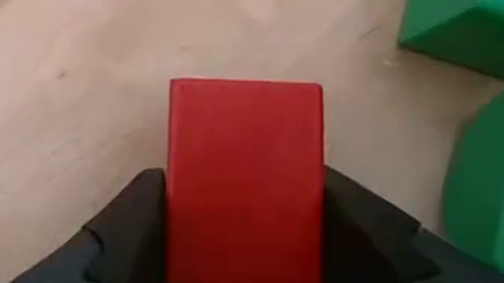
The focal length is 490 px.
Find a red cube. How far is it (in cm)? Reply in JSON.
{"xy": [244, 171], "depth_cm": 9.0}
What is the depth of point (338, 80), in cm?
11.3
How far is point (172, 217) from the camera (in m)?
0.089
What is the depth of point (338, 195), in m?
0.088
